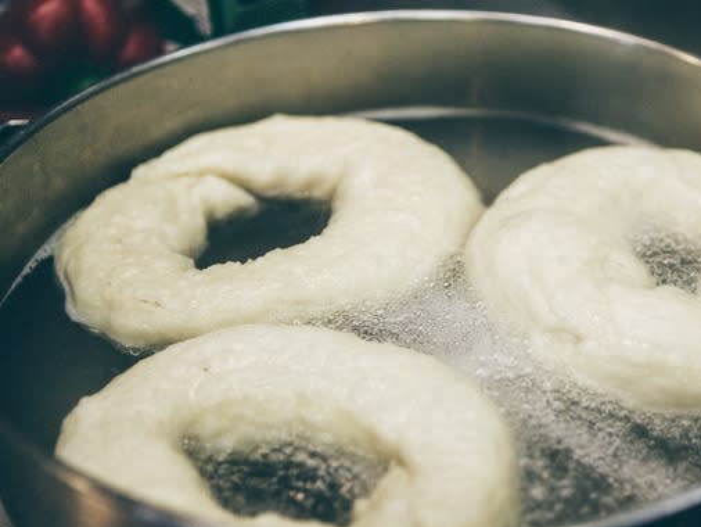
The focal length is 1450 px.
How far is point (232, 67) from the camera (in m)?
0.510
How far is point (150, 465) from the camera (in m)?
0.377
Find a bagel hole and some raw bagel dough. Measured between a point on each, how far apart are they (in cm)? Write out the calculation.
Bagel hole: at (287, 479), depth ≈ 39.4 cm
Raw bagel dough: at (317, 408), depth ≈ 40.1 cm
Gap across the image ≈ 2.0 cm
Depth gap = 40.1 - 39.4 = 0.7 cm
Total distance = √(gap across the image² + depth gap²) = √(2.0² + 0.7²) = 2.1 cm
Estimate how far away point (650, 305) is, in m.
0.426
